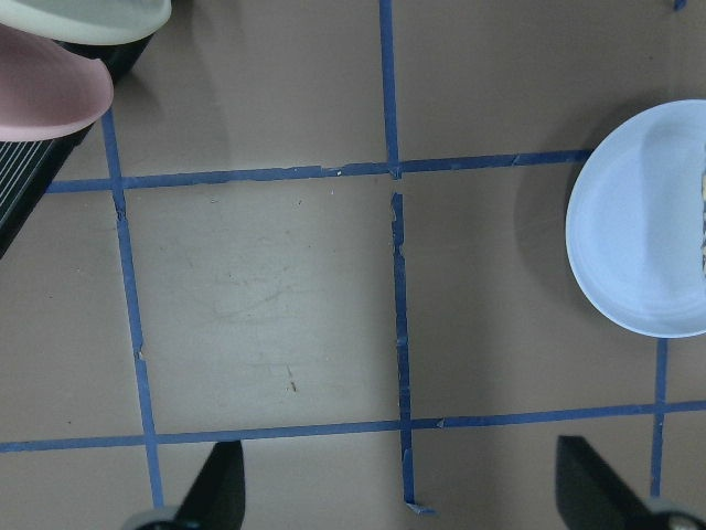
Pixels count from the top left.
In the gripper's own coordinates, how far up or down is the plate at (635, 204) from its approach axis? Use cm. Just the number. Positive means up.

7.9

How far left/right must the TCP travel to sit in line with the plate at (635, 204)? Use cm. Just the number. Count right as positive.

23.1

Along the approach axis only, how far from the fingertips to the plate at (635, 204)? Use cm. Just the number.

30.1

